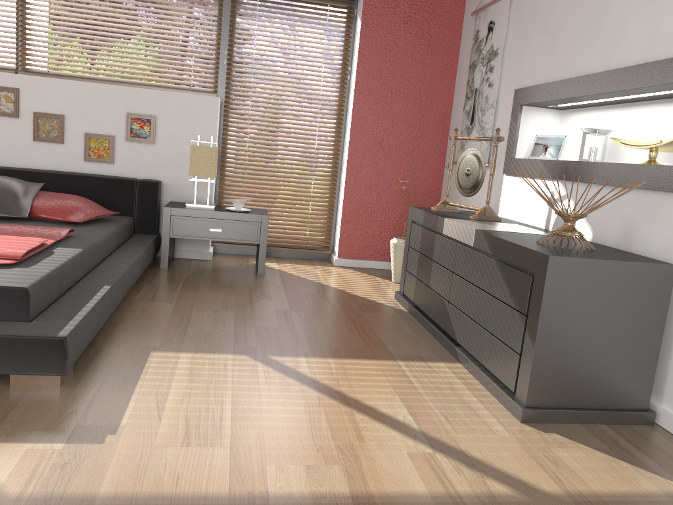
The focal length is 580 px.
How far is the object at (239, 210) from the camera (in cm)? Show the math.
Edges: (225, 208), (251, 210)
True span ≈ 17.9 cm
Apparent span = √((251 - 225)² + (210 - 208)²) = 26 px
Distance from the camera = focal length · true span / apparent span = 580 · 17.9 / 26 = 399.3 cm
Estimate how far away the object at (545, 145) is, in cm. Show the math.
Edges: (528, 157), (566, 136)
True span ≈ 25.1 cm
Apparent span = √((566 - 528)² + (157 - 136)²) = 43 px
Distance from the camera = focal length · true span / apparent span = 580 · 25.1 / 43 = 338.6 cm
